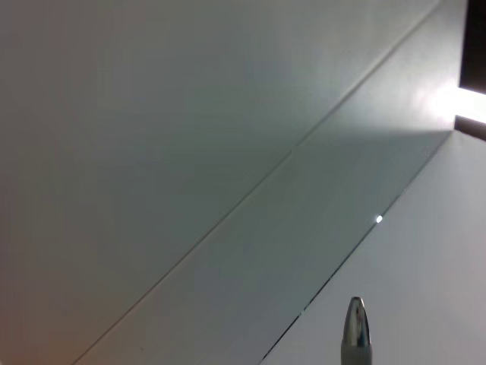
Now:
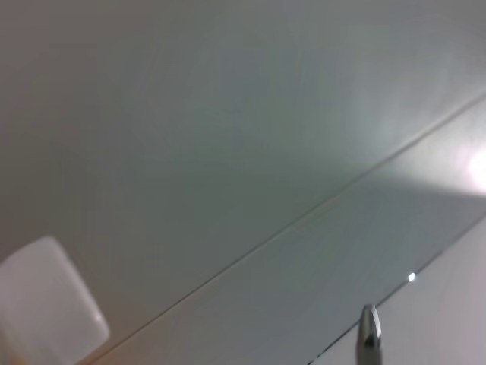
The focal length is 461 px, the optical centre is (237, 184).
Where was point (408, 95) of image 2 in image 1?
[337, 45]
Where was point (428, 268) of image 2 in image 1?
[392, 210]
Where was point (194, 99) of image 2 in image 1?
[113, 88]
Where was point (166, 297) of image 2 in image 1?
[132, 295]
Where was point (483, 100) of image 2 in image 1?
[413, 37]
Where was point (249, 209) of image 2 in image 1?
[199, 190]
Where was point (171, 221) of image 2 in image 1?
[119, 218]
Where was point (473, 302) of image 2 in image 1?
[438, 234]
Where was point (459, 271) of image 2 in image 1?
[419, 208]
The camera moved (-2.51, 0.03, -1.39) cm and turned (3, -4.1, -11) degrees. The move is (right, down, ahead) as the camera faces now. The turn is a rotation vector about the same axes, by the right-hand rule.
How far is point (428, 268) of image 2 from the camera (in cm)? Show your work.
In image 1: (392, 210)
Lens distortion: small
With the camera's turn undone = (392, 210) rotated by (-3, 4.1, 11) degrees = (420, 269)
Disparity in x = 420 - 428 = -8 px, too small to triangulate
Estimated depth ~ 102.6 cm
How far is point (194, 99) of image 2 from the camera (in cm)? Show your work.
In image 1: (113, 88)
Lens distortion: small
With the camera's turn undone = (113, 88) rotated by (-3, 4.1, 11) degrees = (166, 96)
Disparity in x = 166 - 194 = -28 px
Pixels from centre = 166 - 237 = -71 px
Depth = (focal length * move right - pixels from centre * move ahead) / disparity = (461 * (-2.51) - (-71) * (-1.39)) / (-28) = (-1157.11 - 98.69) / (-28) = -1255.8 / (-28) = 44.9 cm
